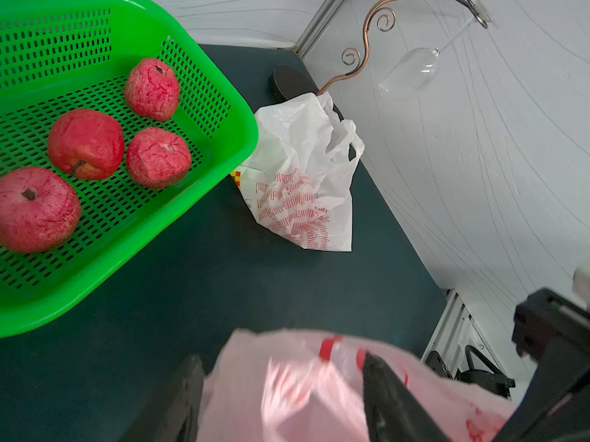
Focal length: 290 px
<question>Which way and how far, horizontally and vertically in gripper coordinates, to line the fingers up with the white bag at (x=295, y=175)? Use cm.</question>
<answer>right by 1.7 centimetres, down by 6.4 centimetres</answer>
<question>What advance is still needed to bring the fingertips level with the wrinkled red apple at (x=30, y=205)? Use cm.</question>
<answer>16.2 centimetres</answer>
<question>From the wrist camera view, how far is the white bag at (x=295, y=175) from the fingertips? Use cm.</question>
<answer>36.8 centimetres</answer>
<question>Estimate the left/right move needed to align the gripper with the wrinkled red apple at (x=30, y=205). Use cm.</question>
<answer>left by 22.2 centimetres</answer>
